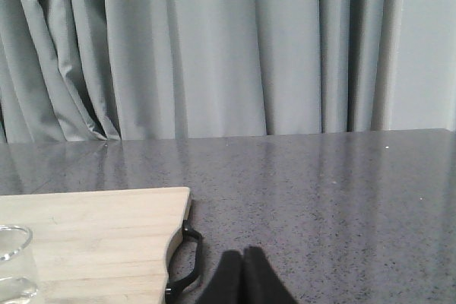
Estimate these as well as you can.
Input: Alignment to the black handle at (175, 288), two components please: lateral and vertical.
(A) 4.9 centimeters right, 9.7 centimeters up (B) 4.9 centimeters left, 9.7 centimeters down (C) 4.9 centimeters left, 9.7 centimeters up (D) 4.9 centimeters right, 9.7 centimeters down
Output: B
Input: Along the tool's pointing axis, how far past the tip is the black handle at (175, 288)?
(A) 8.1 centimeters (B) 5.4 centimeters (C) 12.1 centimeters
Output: C
